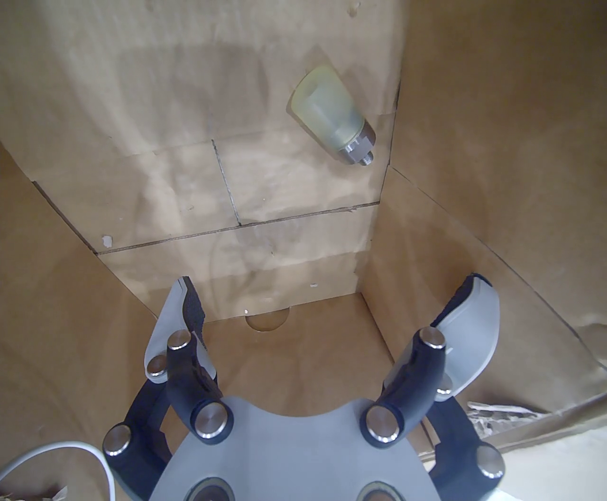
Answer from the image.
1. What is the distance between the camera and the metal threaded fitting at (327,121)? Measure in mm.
128 millimetres
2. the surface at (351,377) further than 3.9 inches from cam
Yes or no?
yes
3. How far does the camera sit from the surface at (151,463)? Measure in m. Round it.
0.06 metres
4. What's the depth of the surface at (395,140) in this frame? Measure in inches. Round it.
6 inches
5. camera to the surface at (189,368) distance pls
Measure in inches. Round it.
3 inches
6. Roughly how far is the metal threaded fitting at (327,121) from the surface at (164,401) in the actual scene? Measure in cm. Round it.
15 centimetres
